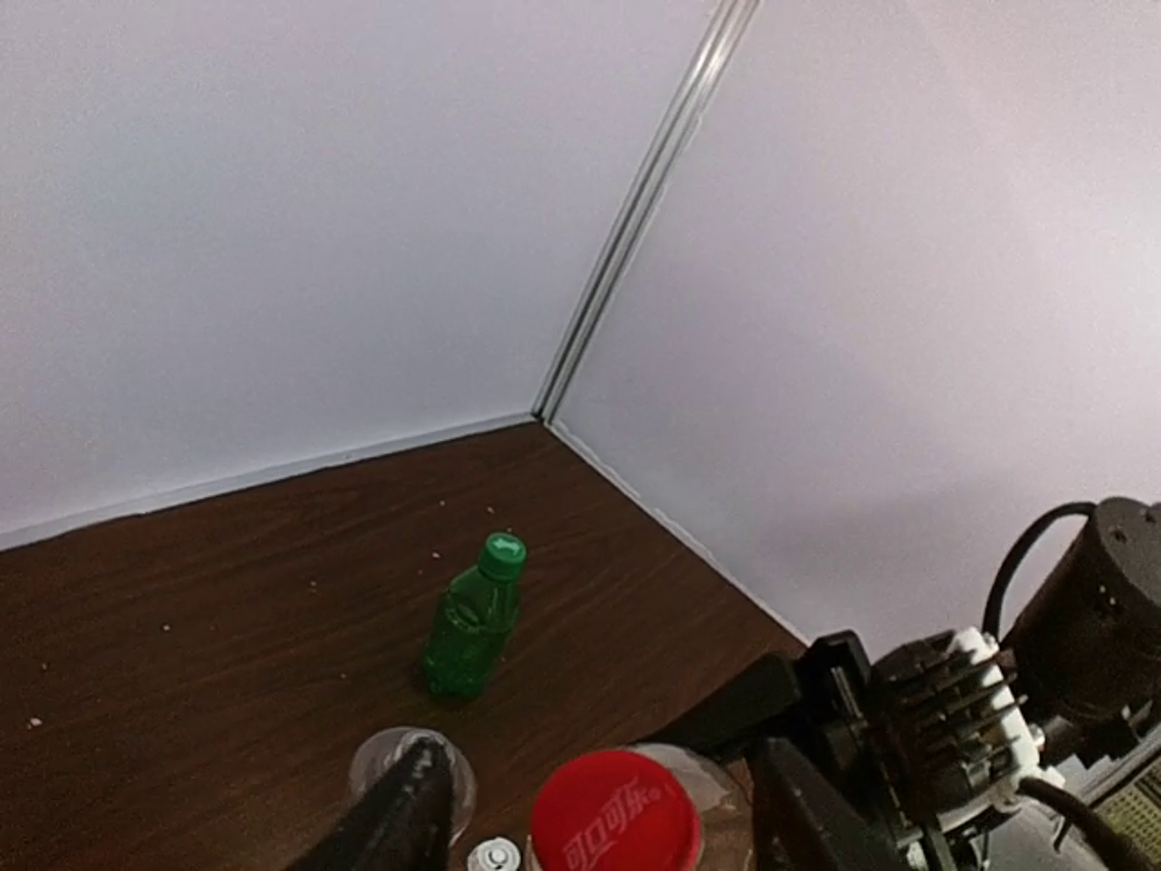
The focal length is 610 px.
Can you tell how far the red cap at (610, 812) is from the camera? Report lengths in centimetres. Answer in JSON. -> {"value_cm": 9.2}
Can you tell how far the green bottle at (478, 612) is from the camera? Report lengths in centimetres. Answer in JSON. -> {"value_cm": 42.4}
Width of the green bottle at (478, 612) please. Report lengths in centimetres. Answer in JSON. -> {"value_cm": 5.7}
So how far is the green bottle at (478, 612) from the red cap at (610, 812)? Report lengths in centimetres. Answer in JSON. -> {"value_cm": 34.7}
